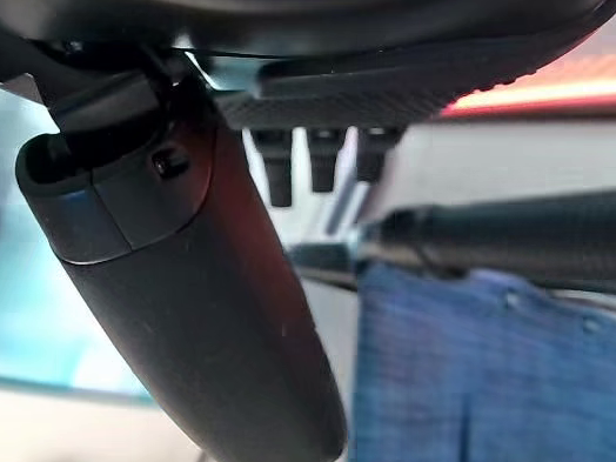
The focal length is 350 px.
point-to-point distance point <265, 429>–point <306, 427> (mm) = 11
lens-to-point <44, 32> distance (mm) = 49
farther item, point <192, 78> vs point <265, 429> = point <265, 429>
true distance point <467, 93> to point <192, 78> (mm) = 49
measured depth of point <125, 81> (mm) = 53
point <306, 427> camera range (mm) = 91
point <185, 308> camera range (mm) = 67
